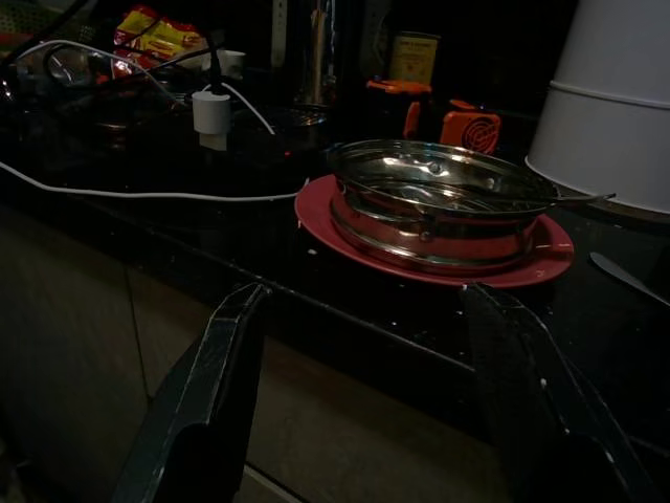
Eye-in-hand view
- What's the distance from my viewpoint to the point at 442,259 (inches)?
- 10.6 in
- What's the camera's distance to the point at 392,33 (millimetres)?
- 600 mm
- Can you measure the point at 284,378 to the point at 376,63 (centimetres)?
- 44.4 cm
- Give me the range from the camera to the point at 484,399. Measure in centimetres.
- 9.5 cm
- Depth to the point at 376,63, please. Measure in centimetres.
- 58.2 cm
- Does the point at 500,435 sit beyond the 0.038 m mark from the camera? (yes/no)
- yes
